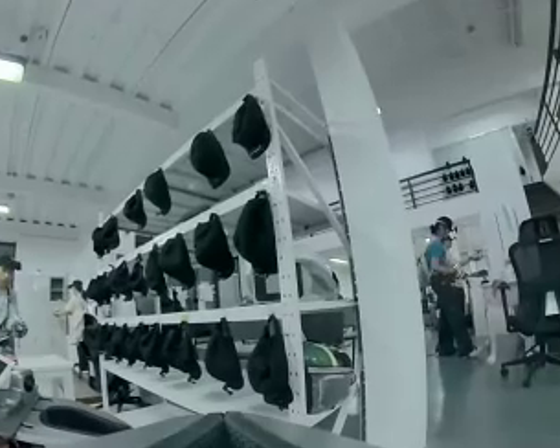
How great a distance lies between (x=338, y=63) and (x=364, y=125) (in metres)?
0.44

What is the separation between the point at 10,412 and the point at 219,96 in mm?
2628

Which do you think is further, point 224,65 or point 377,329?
point 224,65

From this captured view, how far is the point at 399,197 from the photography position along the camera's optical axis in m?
1.24

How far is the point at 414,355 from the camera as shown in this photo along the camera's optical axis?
3.456ft

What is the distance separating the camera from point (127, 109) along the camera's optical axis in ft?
6.72

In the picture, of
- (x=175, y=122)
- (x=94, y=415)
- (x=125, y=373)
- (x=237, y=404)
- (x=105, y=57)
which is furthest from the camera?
(x=175, y=122)

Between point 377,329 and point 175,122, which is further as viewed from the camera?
point 175,122

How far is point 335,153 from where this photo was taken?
136.8 cm

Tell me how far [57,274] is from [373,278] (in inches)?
181.20

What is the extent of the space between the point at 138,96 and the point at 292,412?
2566mm

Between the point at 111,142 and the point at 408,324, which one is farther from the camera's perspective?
the point at 111,142

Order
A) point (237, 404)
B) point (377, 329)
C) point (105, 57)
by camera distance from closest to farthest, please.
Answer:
point (237, 404)
point (377, 329)
point (105, 57)

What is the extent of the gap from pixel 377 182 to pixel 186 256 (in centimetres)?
91.9

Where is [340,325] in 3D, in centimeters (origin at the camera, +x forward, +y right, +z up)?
(218.7, 51.7, -81.6)

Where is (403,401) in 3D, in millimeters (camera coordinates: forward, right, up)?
(1005, 551, -715)

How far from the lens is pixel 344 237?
4.228ft

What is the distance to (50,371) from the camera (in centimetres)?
110.4

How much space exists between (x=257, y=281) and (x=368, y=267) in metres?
0.48

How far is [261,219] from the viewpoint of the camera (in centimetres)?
90.3

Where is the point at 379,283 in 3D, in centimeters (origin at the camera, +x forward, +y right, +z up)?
(116.2, 42.7, -24.2)

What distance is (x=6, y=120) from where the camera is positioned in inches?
72.81

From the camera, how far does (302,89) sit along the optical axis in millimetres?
2441
